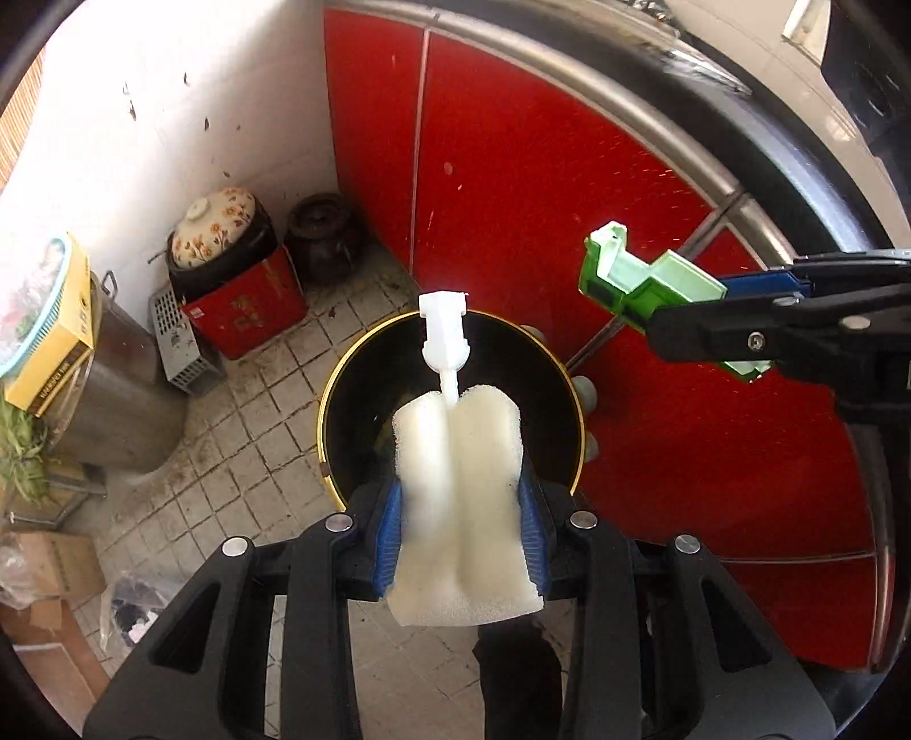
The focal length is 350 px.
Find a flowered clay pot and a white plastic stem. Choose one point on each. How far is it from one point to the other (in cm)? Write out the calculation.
Flowered clay pot: pixel (214, 228), depth: about 53.5 cm
White plastic stem: pixel (444, 336), depth: about 12.5 cm
Offset across the image: about 54.9 cm
Depth offset = 53.5 - 12.5 = 41.0 cm
Straight-line distance = sqrt(offset across the image^2 + depth offset^2) = sqrt(54.9^2 + 41.0^2) = 68.5 cm
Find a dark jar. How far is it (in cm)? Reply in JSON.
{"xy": [325, 228], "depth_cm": 75.4}
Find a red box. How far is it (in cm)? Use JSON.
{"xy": [245, 313], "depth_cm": 70.0}
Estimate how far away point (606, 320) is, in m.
0.365
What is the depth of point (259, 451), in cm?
73.8
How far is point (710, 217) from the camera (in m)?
0.190
